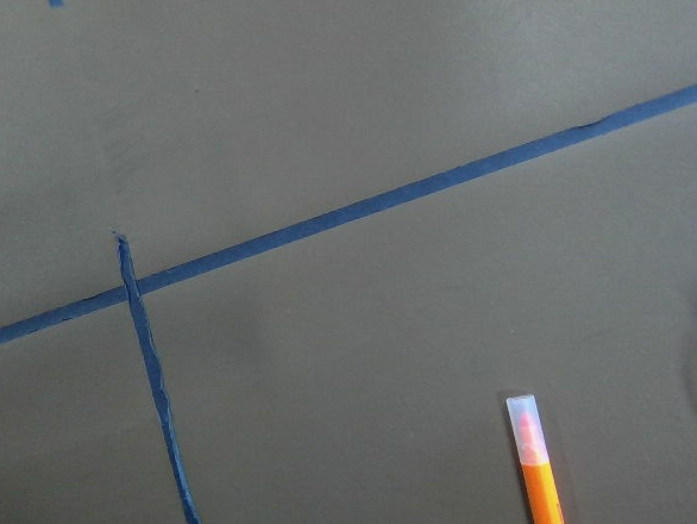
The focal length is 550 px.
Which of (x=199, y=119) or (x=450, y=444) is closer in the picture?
(x=450, y=444)

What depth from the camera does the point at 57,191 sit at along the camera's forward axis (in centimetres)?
36.7

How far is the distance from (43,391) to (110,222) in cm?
11.6

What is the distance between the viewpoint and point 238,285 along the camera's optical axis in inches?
13.60

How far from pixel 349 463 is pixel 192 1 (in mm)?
315

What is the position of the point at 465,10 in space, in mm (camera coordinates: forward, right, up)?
(348, 74, 158)

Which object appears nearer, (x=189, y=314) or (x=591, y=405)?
(x=591, y=405)

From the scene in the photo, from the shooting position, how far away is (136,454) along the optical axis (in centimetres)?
34.0

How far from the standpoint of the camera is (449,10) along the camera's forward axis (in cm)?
34.9

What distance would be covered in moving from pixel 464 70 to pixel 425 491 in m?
0.254

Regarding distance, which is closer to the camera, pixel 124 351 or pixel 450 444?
pixel 450 444

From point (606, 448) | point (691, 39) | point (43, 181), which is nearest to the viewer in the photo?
point (606, 448)

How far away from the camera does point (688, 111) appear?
12.83 inches

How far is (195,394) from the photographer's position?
1.118 ft

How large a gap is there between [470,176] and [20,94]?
0.308 meters

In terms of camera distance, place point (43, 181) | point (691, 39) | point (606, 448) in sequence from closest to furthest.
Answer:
point (606, 448) → point (691, 39) → point (43, 181)

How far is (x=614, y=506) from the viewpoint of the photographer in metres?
0.306

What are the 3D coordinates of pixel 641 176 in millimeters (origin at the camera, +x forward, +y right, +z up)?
(325, 172, 50)

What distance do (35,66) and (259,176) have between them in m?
0.180

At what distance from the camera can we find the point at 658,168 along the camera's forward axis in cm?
32.4

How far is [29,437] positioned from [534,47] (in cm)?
40.0

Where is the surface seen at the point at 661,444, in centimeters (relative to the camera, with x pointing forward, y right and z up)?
(30.7, 17.5, -10.2)

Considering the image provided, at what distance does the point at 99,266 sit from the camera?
1.172 ft
